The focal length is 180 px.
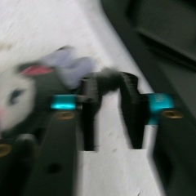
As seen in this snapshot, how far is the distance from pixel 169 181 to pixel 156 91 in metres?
0.136

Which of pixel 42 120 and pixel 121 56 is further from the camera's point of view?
pixel 121 56

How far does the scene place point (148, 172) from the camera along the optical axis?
164mm

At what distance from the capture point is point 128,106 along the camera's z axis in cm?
9.8

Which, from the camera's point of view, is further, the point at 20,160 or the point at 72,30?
the point at 72,30

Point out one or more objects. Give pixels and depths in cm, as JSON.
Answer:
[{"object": "plush toy", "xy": [8, 98], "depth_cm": 10.3}]

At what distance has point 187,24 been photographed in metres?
0.233

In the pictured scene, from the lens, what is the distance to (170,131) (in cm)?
6.6

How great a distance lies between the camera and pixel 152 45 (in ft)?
0.692

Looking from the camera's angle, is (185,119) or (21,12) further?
(21,12)

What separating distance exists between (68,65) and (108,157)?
0.087 metres

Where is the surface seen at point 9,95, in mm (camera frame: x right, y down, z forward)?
(-53, -2, 104)

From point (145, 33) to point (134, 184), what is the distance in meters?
0.158

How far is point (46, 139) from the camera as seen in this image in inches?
2.42

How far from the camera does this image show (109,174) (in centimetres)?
15.3

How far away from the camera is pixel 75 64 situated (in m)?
0.136

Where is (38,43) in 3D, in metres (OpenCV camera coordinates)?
(-0.061, -0.056, 0.180)

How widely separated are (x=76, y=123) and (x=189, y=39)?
0.699ft
